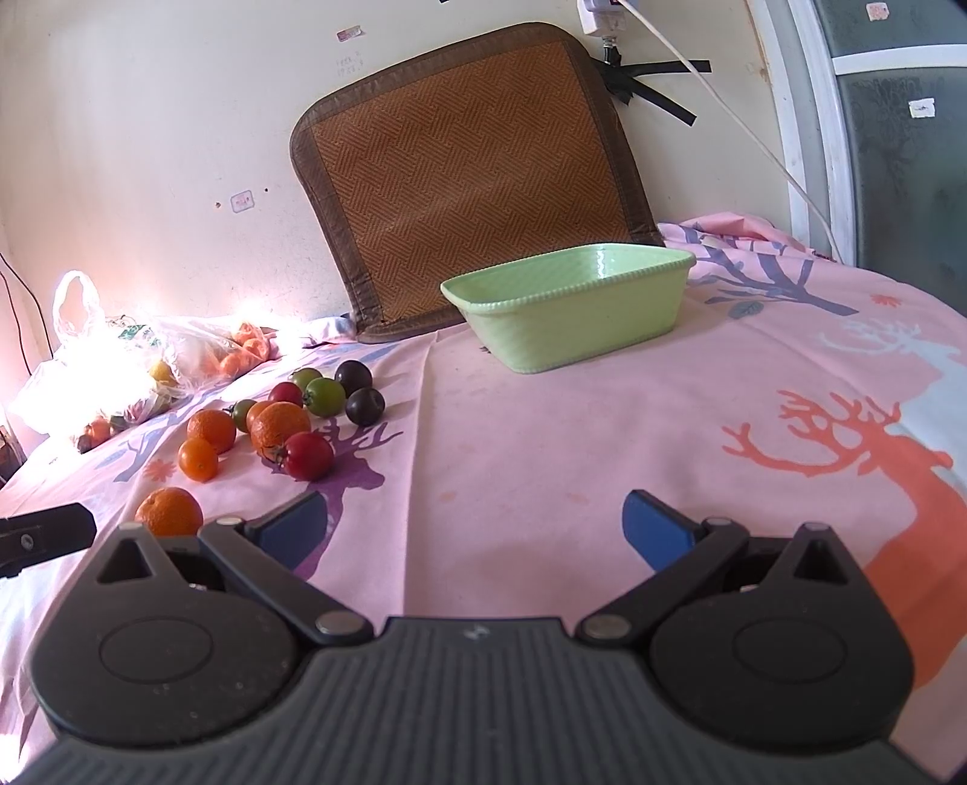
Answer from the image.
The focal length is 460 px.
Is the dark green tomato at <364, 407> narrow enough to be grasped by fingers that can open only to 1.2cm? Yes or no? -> No
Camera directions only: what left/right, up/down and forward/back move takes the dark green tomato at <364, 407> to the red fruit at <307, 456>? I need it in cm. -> 2.0cm to the left; 2.3cm down; 4.2cm back
